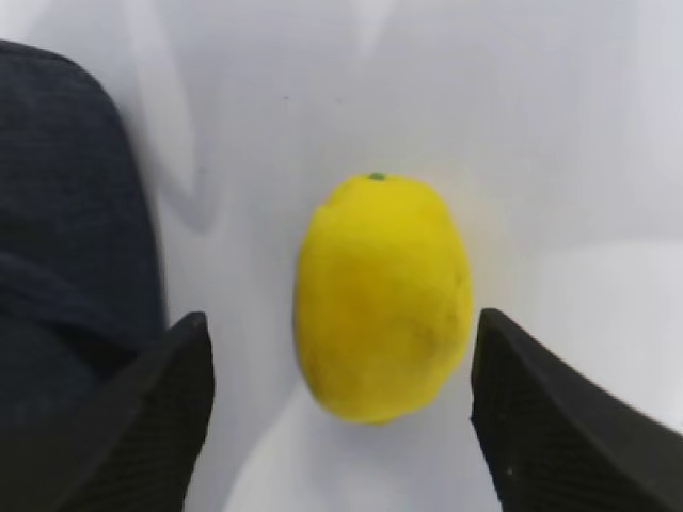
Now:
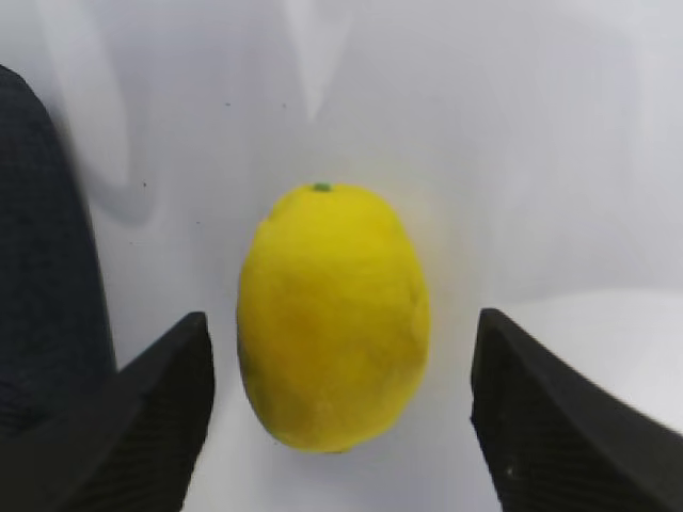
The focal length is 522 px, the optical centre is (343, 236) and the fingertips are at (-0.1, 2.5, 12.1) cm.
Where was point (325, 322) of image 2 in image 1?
[378, 301]
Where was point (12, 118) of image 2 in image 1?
[89, 112]
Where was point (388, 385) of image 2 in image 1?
[431, 361]
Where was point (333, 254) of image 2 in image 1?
[387, 239]
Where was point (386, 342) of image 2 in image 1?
[431, 321]
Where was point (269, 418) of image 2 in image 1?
[318, 389]
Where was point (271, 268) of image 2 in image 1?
[327, 249]
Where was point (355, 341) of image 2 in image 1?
[403, 319]
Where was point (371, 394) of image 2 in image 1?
[414, 368]
